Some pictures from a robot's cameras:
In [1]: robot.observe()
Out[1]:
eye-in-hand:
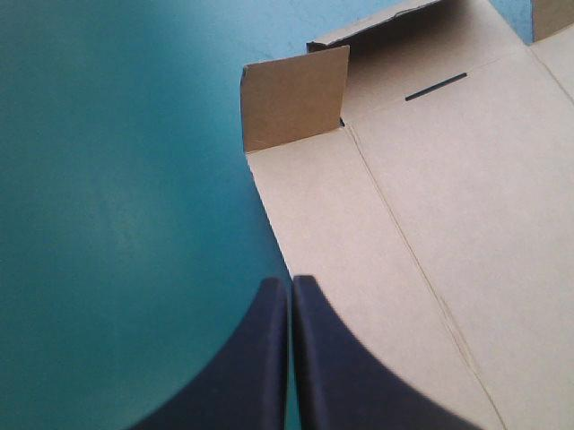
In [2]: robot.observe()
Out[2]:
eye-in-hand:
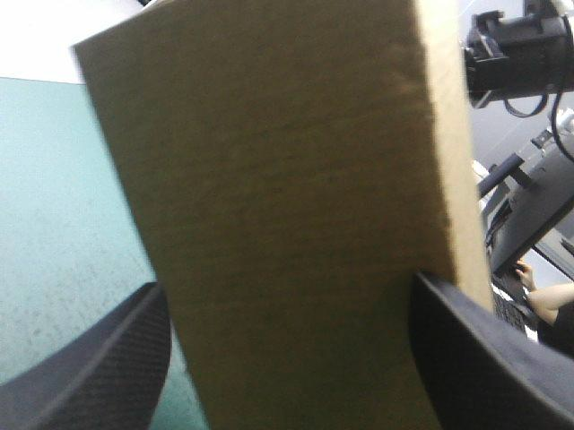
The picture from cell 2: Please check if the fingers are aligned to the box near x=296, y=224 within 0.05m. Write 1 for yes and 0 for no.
1
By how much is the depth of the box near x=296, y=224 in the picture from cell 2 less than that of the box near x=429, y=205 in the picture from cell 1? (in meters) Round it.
0.25m
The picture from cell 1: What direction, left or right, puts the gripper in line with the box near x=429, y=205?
Right
